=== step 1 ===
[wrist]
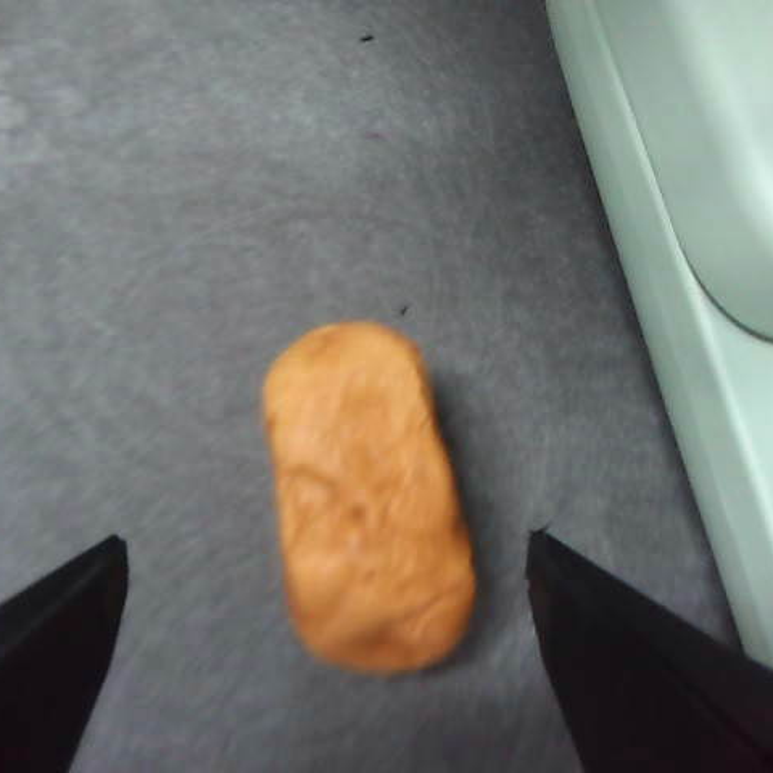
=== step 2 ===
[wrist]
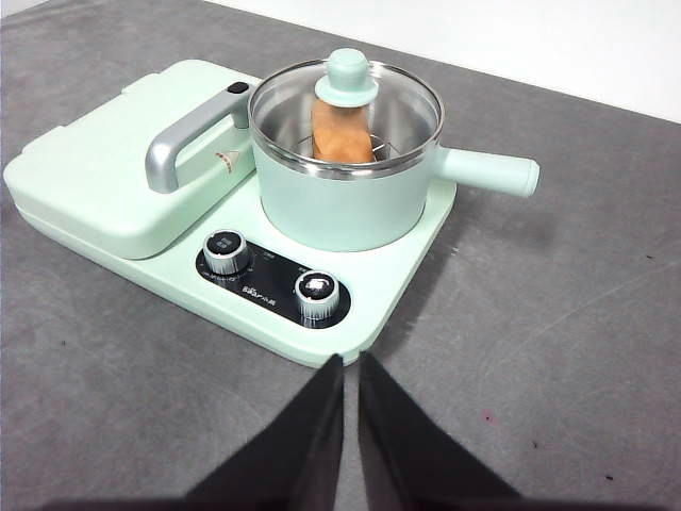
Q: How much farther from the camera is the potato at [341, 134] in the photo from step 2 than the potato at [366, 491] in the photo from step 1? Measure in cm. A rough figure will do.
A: 20 cm.
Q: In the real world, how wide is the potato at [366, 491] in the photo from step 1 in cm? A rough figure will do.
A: 5 cm.
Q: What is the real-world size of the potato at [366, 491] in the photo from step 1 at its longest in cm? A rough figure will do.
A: 9 cm.
